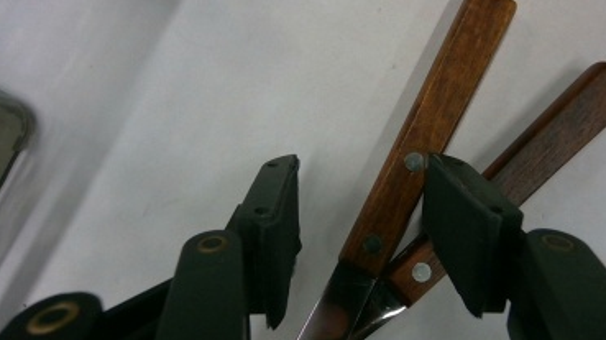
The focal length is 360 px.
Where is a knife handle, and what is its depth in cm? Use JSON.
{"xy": [486, 12], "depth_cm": 11.1}
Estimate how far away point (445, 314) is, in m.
0.115
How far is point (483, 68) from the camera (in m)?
0.110
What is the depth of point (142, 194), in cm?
11.9
